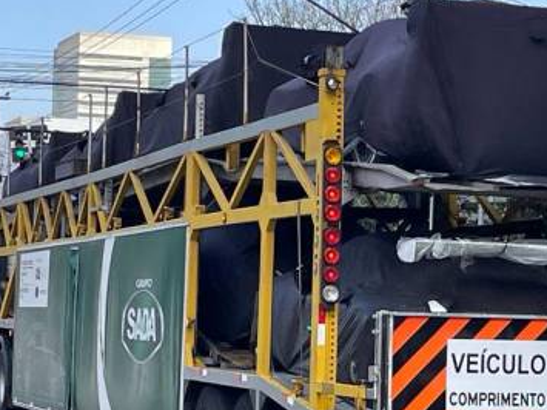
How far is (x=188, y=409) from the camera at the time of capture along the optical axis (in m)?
15.0

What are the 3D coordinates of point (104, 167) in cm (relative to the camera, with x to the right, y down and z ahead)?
(-205, -46, 1933)

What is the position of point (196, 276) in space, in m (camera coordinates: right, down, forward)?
(-0.73, 0.68, 15.08)

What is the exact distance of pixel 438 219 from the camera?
1424 centimetres

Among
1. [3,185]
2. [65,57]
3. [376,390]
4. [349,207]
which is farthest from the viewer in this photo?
[65,57]

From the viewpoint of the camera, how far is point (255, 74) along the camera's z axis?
1563cm

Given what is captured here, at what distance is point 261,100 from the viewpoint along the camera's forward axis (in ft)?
51.5

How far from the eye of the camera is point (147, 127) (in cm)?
1836

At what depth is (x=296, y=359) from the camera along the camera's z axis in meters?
13.0

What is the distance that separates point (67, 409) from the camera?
64.0ft

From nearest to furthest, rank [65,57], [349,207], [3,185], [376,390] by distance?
[376,390]
[349,207]
[3,185]
[65,57]

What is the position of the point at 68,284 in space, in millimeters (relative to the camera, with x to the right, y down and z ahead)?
(-2547, 987, 19834)

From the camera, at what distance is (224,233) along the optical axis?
1513cm

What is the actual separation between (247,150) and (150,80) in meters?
49.5

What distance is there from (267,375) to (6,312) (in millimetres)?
11543

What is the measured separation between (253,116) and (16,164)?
13007 millimetres

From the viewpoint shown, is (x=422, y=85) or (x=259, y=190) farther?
(x=259, y=190)

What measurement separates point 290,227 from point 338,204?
143 cm

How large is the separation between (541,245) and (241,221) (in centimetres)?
289

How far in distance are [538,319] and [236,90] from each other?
5193mm

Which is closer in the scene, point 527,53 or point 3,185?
point 527,53

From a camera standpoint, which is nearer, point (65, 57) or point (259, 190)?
point (259, 190)

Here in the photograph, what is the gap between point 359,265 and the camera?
12767 mm
